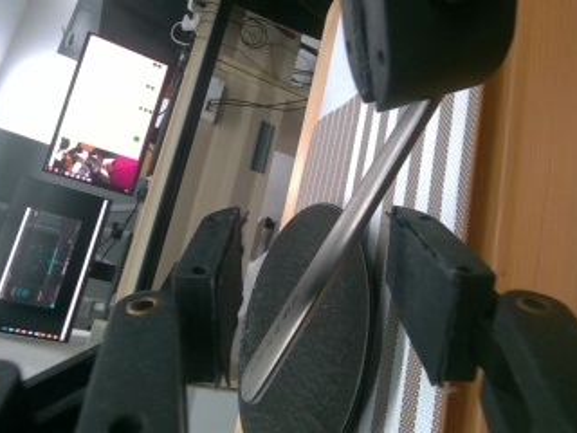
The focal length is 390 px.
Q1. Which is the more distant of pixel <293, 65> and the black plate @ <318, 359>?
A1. Pixel <293, 65>.

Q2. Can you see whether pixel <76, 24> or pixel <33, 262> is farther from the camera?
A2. Pixel <76, 24>.

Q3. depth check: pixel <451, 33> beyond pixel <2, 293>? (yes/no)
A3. No.

